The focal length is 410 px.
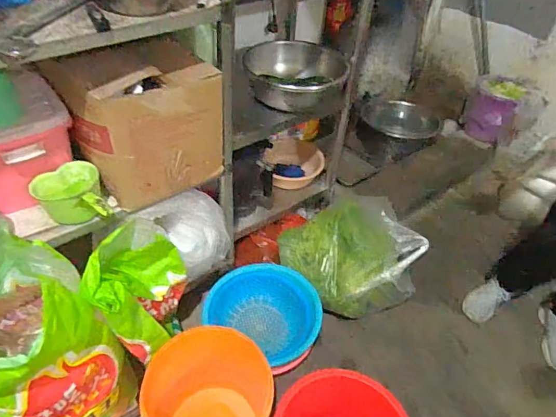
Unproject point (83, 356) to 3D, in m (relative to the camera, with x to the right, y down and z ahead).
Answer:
(-0.425, 0.323, 0.900)

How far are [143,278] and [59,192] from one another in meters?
0.311

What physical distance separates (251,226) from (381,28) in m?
1.255

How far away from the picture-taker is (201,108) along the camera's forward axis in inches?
41.15

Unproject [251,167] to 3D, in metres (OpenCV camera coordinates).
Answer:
(-0.096, -0.147, 1.502)

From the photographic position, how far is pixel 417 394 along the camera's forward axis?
1.361 metres

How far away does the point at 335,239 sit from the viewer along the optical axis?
143.5 cm

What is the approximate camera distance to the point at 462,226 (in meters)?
1.982

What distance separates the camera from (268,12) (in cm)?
161.3

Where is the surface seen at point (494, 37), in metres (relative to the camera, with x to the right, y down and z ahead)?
(1.110, -0.877, 2.121)

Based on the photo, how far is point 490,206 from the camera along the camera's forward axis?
189.4cm

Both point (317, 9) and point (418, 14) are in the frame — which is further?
point (418, 14)

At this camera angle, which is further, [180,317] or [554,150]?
[554,150]

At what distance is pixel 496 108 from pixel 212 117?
1.631 metres

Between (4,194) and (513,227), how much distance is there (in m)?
1.886

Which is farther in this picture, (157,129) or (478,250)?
(478,250)

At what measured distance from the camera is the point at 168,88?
0.986 m

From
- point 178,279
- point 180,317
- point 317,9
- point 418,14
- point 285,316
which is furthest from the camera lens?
point 418,14

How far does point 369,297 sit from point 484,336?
60.0 cm

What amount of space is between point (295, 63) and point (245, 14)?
305mm

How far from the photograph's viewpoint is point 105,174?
1026mm

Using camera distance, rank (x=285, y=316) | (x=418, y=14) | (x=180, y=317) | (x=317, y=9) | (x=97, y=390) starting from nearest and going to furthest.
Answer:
(x=97, y=390)
(x=285, y=316)
(x=180, y=317)
(x=317, y=9)
(x=418, y=14)

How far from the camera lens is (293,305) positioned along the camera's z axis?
1385 millimetres
